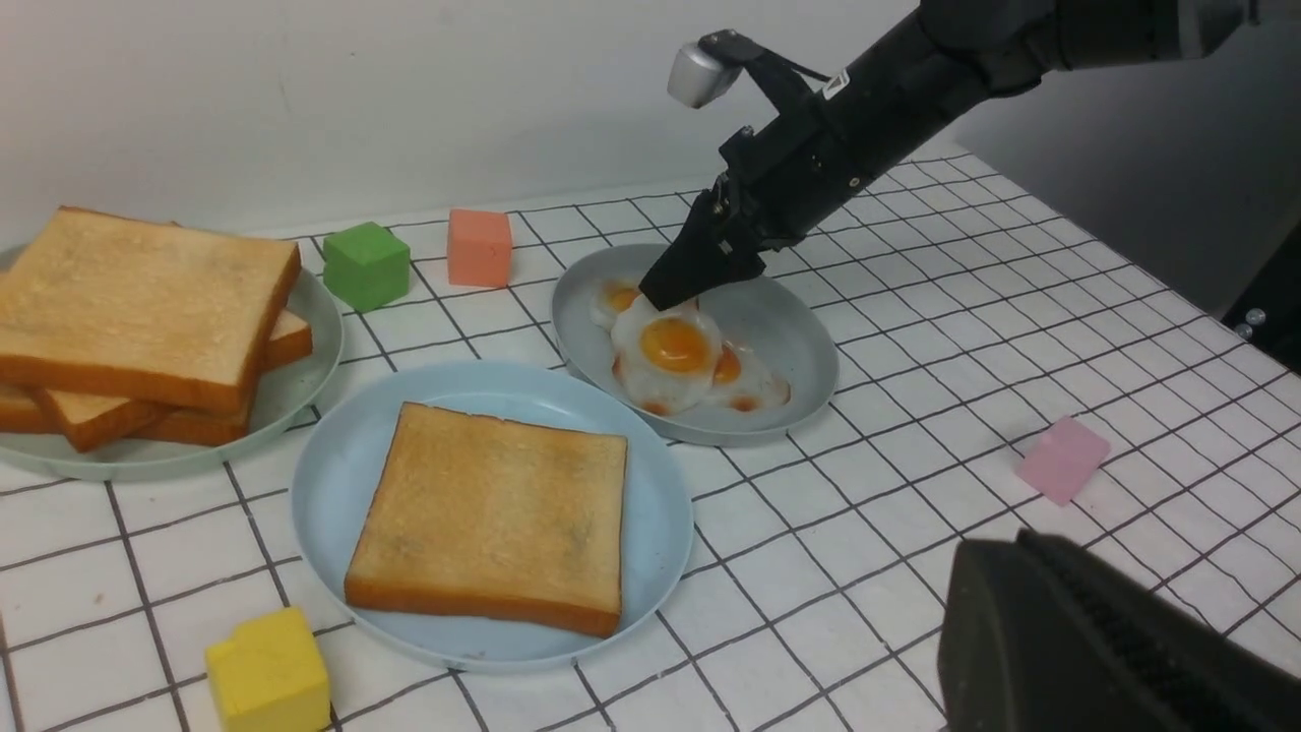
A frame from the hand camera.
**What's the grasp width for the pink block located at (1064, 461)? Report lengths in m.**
Roughly 0.038 m.

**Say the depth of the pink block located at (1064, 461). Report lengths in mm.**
Roughly 555 mm.

